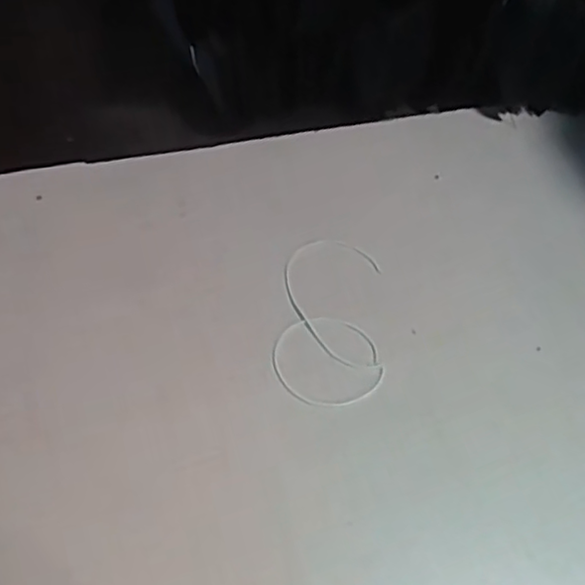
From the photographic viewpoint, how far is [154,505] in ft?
1.050

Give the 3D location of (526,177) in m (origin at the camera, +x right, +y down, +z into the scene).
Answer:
(0.158, -0.077, 0.452)

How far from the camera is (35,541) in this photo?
12.00 inches

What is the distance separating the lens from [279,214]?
16.64 inches

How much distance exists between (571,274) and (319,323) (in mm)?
159

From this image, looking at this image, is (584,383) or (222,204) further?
(222,204)

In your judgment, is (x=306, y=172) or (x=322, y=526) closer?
(x=322, y=526)

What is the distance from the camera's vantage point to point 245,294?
1.273 feet

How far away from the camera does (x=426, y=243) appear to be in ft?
1.367

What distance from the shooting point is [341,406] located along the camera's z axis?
34.9 centimetres

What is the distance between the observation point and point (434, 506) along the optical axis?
31.8 cm

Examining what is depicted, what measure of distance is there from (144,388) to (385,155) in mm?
227

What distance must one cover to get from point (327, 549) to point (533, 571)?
0.096 m

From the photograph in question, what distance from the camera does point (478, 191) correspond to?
44.6 cm

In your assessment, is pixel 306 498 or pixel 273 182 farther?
pixel 273 182

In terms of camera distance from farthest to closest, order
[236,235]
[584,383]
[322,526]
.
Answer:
[236,235]
[584,383]
[322,526]

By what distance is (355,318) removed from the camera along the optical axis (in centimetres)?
38.0

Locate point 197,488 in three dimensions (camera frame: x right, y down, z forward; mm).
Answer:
(-46, 95, 326)

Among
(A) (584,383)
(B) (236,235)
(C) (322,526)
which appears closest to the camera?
(C) (322,526)

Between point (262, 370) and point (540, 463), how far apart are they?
5.98 inches

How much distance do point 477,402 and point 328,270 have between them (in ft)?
0.377

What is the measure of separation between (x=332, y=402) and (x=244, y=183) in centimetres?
16.3

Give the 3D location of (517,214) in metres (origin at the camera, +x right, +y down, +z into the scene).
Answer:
(0.145, -0.050, 0.433)
